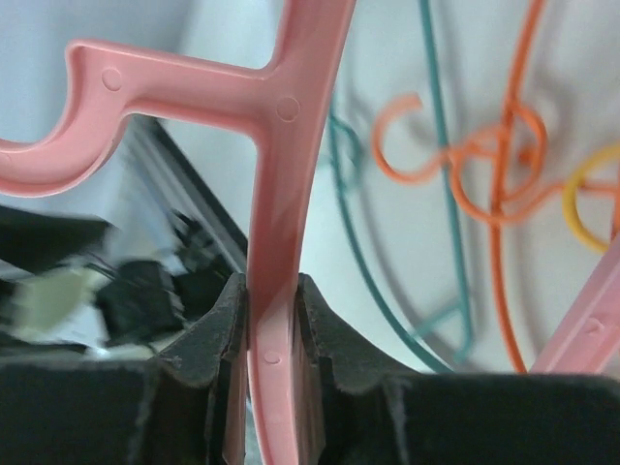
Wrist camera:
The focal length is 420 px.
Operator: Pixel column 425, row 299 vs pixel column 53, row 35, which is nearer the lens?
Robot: Pixel column 425, row 299.
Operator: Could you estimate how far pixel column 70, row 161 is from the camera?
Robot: 11.4 centimetres.
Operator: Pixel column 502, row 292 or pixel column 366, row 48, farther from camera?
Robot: Pixel column 366, row 48.
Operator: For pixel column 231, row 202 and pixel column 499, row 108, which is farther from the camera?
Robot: Pixel column 231, row 202.
